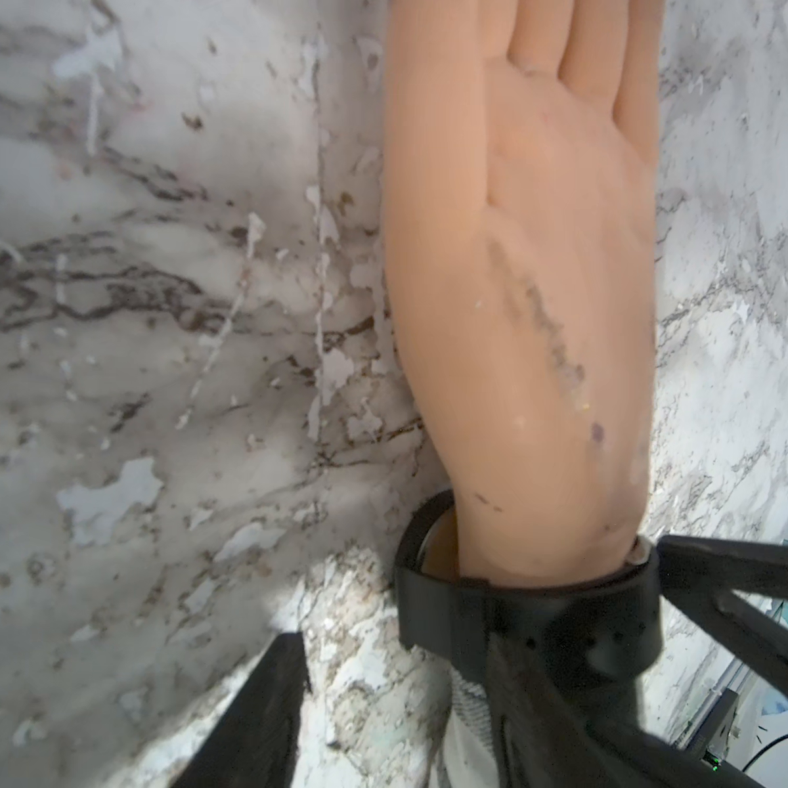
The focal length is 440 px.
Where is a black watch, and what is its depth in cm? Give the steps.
Position in the image: (590, 628)
Endpoints: (393, 570), (661, 634)
Apparent span = √((661 − 393)² + (634 − 570)²) = 276 px
Real span ≈ 6.6 cm
Distance = focal length × real span ÷ apparent span = 440 × 6.6 ÷ 276 = 10.5 cm
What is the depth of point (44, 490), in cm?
7.1
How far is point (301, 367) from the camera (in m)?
0.096
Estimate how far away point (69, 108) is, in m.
0.066
